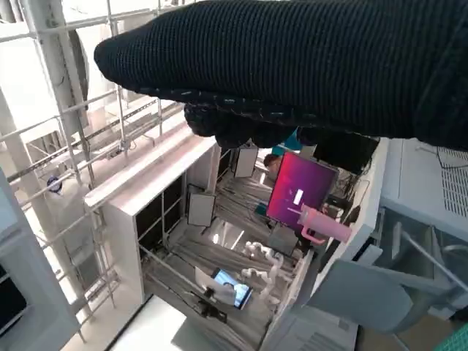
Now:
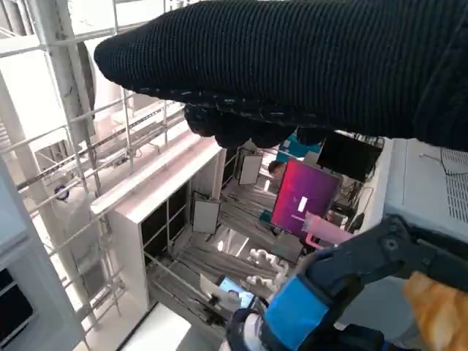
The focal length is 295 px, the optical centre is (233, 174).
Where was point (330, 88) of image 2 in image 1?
on the gripper
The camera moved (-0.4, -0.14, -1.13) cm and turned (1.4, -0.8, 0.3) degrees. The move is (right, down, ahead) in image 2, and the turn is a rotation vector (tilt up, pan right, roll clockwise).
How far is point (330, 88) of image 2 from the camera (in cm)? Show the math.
Same point in image 1: it moves with the camera, so can't triangulate
Depth ≈ 6.3 cm
